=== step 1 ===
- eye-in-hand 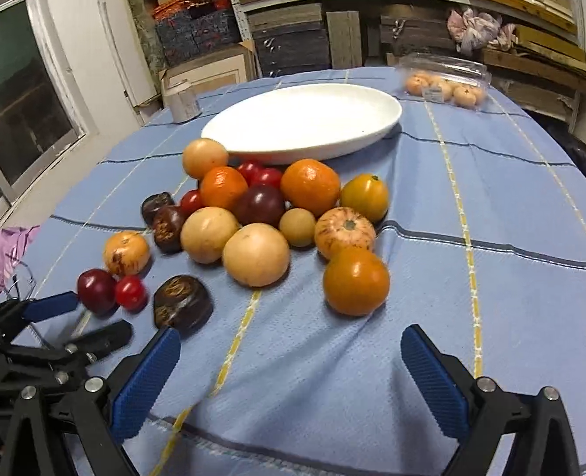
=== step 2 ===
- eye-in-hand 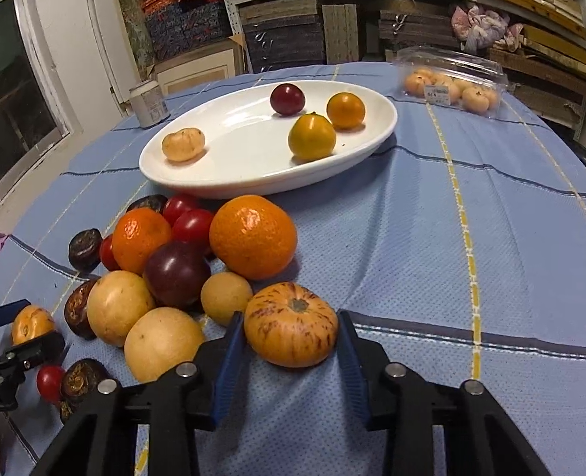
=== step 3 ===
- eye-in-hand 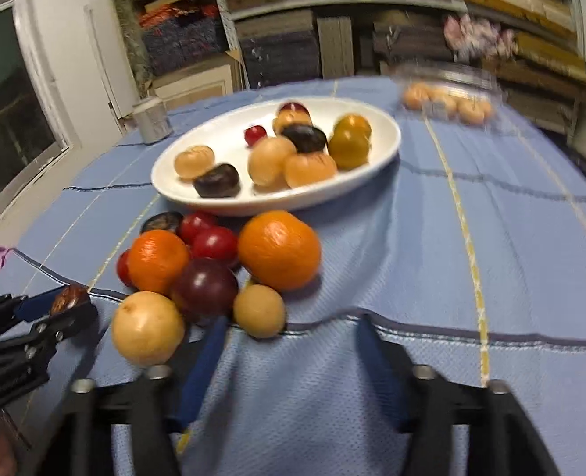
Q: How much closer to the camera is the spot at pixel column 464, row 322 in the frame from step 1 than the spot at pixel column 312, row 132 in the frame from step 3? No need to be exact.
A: 0.08 m
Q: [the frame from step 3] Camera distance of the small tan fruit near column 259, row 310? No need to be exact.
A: 0.13 m
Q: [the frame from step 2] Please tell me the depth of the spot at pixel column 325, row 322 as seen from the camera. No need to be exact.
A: 0.11 m
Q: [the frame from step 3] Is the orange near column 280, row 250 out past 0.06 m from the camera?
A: yep
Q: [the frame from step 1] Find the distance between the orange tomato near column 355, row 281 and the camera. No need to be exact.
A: 0.14 m
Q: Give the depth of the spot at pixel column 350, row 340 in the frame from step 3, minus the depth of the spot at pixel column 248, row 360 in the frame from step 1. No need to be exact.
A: -0.02 m
